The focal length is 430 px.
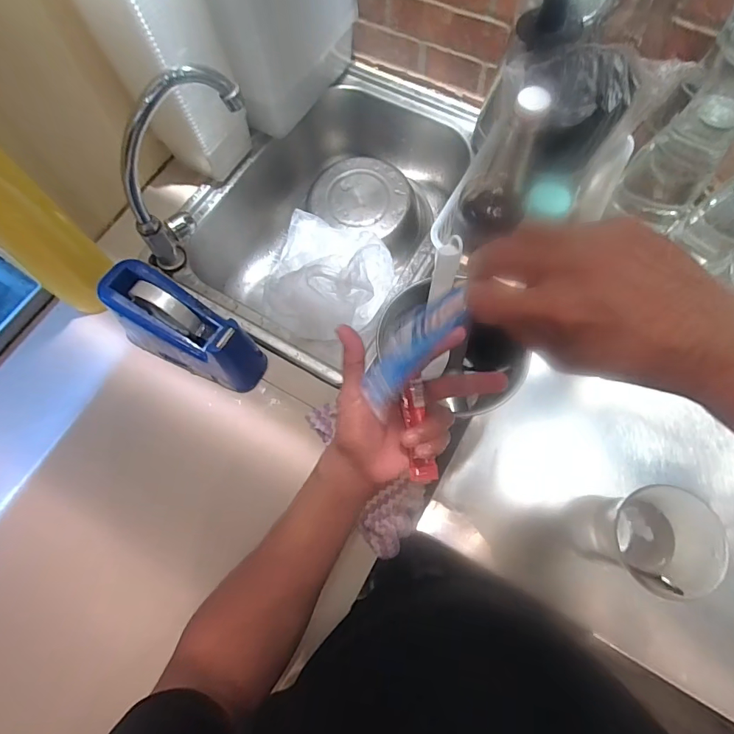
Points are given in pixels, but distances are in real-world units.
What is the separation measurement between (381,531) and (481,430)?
0.18 meters

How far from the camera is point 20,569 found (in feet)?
1.77

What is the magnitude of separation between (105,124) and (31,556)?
22.89 inches

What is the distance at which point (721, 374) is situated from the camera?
0.19m

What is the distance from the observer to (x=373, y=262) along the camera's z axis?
61.0 cm

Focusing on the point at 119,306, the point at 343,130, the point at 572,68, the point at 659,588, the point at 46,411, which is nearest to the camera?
the point at 659,588

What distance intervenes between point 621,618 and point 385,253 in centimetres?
54.7

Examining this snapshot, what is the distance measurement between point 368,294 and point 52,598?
581 millimetres

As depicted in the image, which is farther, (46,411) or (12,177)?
(46,411)

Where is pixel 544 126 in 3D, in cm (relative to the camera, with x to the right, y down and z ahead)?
(18.6, -25.2, 44.8)

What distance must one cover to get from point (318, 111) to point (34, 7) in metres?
0.42

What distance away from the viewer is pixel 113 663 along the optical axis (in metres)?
0.62

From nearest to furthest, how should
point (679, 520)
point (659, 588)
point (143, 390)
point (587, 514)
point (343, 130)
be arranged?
point (659, 588), point (679, 520), point (587, 514), point (143, 390), point (343, 130)

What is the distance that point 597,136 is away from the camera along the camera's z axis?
17.98 inches

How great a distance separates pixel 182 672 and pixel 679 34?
2.755ft

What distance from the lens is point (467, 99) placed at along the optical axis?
0.73 metres

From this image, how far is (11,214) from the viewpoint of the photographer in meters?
0.47

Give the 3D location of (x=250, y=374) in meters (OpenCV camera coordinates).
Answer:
(-0.152, 0.009, 0.563)

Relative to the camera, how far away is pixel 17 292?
595mm

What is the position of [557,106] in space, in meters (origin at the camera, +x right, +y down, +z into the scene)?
(0.195, -0.267, 0.439)

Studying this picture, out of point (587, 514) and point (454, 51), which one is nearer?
point (587, 514)

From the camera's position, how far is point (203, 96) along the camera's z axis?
579 millimetres

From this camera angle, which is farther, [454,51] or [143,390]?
[454,51]
